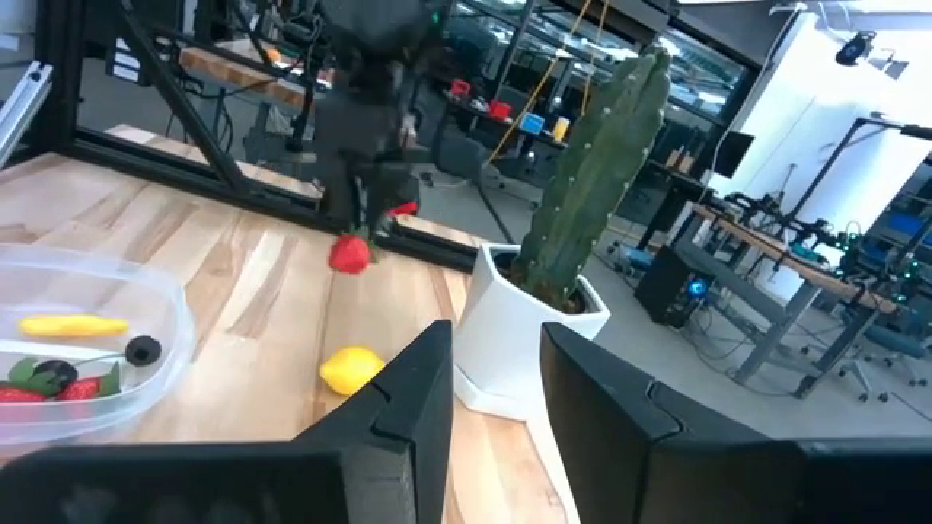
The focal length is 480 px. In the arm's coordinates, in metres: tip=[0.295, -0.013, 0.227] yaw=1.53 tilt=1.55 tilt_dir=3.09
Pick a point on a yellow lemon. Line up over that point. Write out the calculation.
Yellow lemon: pixel (354, 364)
Where the gripper would land: below the picture
Error right in the picture ≈ -0.032 m
Error up in the picture ≈ 0.257 m
Picture right, in the arm's axes = (cos(yaw), sin(yaw)) = (cos(1.53), sin(1.53)) = (0.041, 0.999)
Picture up, in the arm's axes = (-sin(yaw), cos(yaw)) = (-0.999, 0.041)
Move = error right · picture right + error up · picture up = -0.032 · (0.041, 0.999) + 0.257 · (-0.999, 0.041) = (-0.258, -0.021) m
Goal = tip + move = (0.295, -0.013) + (-0.258, -0.021) = (0.037, -0.034) m
Distance to move = √((-0.258)² + (-0.021)²) = 0.259 m
Lined up to begin with (within 0.02 m)? 0.259 ≥ 0.02, so no
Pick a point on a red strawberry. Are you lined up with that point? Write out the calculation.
Red strawberry: pixel (26, 398)
Where the gripper would land: below the picture
Error right in the picture ≈ -0.205 m
Error up in the picture ≈ 0.133 m
Picture right, in the arm's axes = (cos(yaw), sin(yaw)) = (cos(1.53), sin(1.53)) = (0.041, 0.999)
Picture up, in the arm's axes = (-sin(yaw), cos(yaw)) = (-0.999, 0.041)
Move = error right · picture right + error up · picture up = -0.205 · (0.041, 0.999) + 0.133 · (-0.999, 0.041) = (-0.141, -0.199) m
Goal = tip + move = (0.295, -0.013) + (-0.141, -0.199) = (0.154, -0.212) m
Distance to move = √((-0.141)² + (-0.199)²) = 0.244 m
Lined up (within 0.02 m)? 0.244 ≥ 0.02, so no
